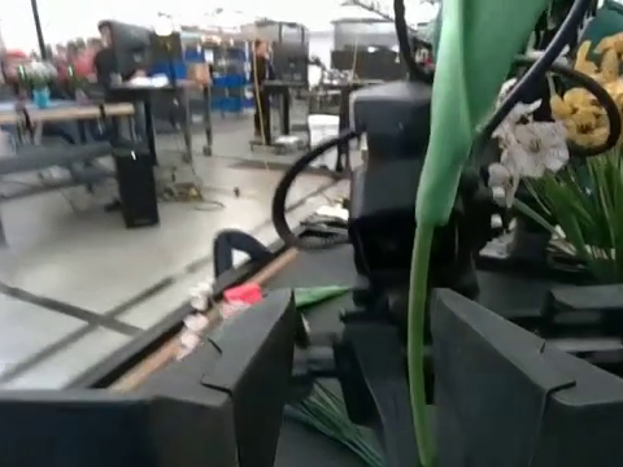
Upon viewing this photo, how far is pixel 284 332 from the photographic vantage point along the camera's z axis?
0.09 meters

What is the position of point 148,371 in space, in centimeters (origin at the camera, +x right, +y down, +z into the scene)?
(-16.0, 13.6, 41.9)

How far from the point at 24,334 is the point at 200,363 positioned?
2.51m

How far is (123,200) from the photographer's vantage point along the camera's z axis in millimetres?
3395

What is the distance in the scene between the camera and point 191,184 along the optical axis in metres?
4.47

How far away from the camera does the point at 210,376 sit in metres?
0.06

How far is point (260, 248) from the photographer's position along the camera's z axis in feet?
2.09

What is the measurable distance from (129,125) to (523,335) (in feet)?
13.88

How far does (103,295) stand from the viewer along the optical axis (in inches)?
96.37

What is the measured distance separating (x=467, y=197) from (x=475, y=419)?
11.1 cm

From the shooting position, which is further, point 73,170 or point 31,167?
point 73,170

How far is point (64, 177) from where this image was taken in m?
3.71

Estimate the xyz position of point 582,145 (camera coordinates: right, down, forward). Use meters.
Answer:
(0.196, -0.063, 0.294)

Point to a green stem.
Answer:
(422, 299)

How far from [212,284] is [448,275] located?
0.42 metres

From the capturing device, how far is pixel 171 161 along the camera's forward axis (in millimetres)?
5141

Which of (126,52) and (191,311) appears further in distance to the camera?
(126,52)

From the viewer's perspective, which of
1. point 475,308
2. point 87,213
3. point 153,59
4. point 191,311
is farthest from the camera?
point 153,59
